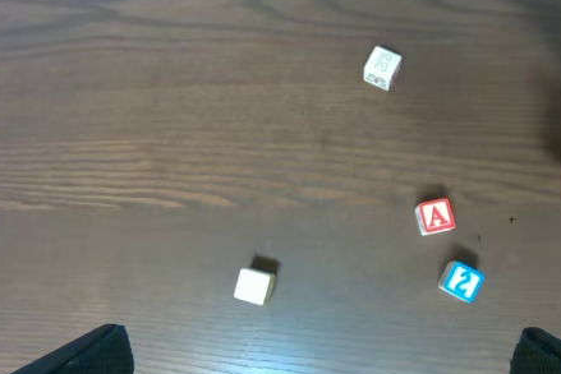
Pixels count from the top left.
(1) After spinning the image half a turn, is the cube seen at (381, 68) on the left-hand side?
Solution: yes
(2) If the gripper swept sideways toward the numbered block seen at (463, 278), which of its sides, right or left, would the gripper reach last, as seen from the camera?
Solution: right
